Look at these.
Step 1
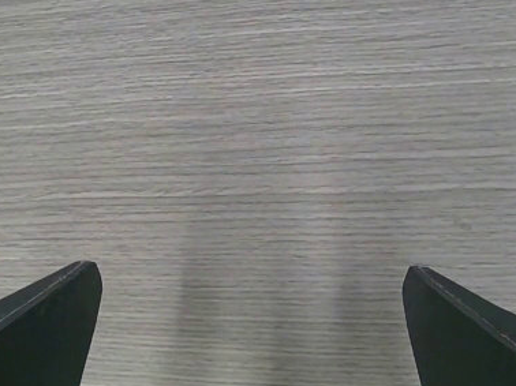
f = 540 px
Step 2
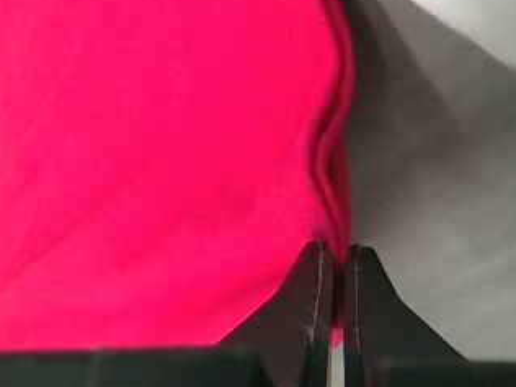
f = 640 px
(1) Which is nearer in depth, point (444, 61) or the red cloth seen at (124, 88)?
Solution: point (444, 61)
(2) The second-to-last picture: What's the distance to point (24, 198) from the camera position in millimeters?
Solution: 248
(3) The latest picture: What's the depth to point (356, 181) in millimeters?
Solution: 188
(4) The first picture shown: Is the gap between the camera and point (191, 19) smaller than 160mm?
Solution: no
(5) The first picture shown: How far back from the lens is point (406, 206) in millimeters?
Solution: 214
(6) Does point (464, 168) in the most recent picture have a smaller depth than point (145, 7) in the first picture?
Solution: yes
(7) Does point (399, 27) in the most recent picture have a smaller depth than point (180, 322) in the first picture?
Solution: yes
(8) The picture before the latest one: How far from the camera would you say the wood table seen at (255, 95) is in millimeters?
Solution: 239
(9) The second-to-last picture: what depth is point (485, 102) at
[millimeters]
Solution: 219
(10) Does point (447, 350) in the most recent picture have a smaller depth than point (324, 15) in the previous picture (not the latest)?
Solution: yes
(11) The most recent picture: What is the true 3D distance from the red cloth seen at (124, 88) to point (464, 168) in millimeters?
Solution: 110
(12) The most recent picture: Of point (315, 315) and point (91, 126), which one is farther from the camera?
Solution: point (91, 126)
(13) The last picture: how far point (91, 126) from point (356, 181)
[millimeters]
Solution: 93
